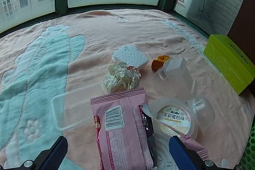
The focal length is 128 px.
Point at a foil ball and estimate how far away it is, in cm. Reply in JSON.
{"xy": [122, 79], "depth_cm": 18.6}
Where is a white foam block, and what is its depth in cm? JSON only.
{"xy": [130, 56], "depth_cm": 24.8}
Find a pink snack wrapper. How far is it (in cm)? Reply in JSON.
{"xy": [125, 143], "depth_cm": 13.2}
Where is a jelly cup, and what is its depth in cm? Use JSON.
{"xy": [174, 119], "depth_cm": 17.8}
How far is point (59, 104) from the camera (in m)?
0.200
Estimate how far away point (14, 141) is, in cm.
15.3
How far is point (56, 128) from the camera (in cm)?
17.8
